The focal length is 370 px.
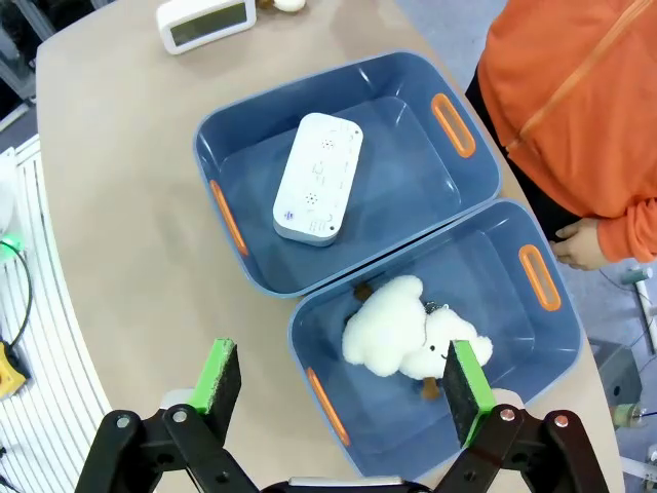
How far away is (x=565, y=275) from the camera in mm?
1418

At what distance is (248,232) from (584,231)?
44.8cm

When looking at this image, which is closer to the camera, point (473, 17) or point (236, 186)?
point (236, 186)

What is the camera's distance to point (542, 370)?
0.354 m

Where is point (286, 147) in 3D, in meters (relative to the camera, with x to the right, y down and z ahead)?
(-0.047, -0.118, 0.401)

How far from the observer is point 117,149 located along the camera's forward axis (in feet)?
1.233

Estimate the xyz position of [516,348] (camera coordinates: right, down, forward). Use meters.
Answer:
(0.228, 0.116, 0.406)

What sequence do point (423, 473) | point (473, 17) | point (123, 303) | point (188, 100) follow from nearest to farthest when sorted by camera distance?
point (423, 473)
point (123, 303)
point (188, 100)
point (473, 17)

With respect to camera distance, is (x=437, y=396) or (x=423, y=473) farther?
(x=437, y=396)

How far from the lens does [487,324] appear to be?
1.342 feet

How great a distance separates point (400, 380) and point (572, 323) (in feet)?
0.657

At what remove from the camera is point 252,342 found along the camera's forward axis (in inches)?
14.79

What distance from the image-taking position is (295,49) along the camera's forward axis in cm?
42.4

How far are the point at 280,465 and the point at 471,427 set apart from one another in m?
0.336

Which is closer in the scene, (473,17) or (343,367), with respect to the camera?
(343,367)

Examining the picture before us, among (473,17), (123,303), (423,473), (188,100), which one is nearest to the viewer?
(423,473)

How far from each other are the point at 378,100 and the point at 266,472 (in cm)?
45.3

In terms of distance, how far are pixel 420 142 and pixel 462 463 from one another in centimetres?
40.4

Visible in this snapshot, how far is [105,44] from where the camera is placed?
0.387 meters

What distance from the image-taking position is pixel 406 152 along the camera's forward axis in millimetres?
421

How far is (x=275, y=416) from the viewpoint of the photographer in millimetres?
369

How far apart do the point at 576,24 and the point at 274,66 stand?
372 millimetres

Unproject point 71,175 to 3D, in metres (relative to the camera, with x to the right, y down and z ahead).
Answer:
(-0.308, -0.093, 0.363)
